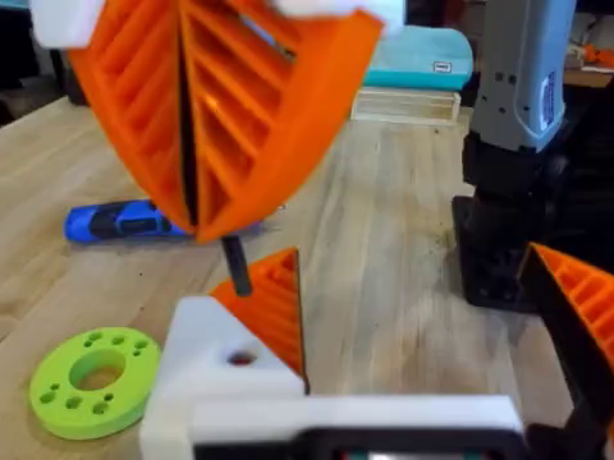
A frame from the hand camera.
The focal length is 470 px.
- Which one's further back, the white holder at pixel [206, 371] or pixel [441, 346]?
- Pixel [441, 346] sits farther back.
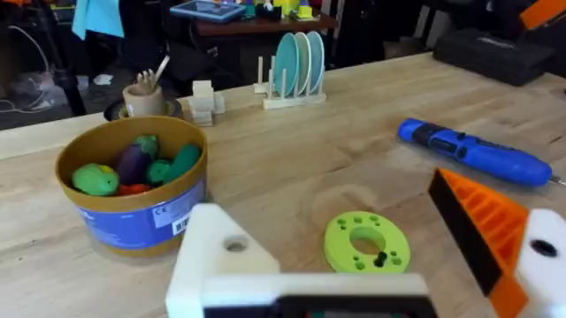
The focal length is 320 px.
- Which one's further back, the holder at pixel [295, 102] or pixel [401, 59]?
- Pixel [401, 59] sits farther back.
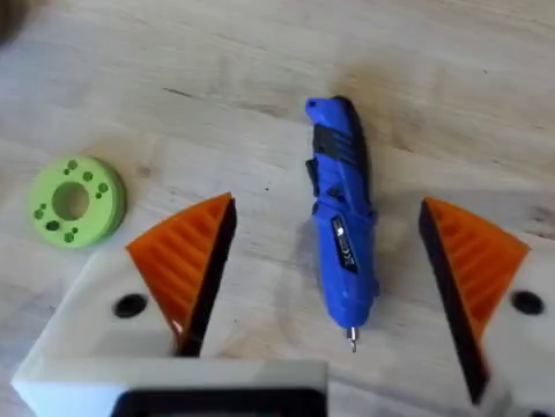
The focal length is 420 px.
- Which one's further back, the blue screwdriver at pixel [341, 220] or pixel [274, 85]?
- Pixel [274, 85] sits farther back.
